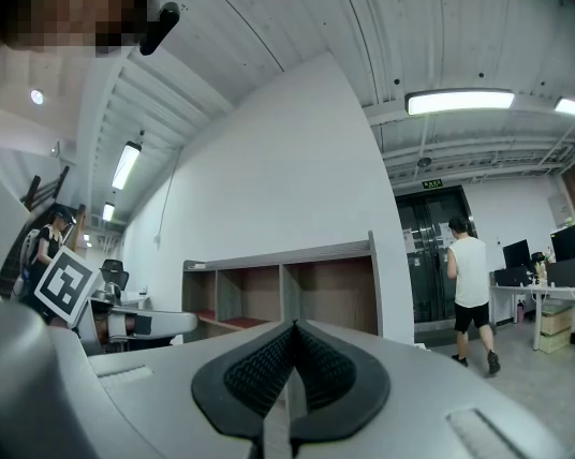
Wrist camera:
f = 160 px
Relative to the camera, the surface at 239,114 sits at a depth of 119.7 centimetres.
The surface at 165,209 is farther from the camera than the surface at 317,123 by 80.0 centimetres.
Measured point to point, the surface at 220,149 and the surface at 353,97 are 97.7 centimetres apart.
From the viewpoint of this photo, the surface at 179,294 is 97.1 centimetres away.
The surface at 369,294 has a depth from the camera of 41.8 centimetres.
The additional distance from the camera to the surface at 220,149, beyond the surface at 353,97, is 50.2 centimetres.
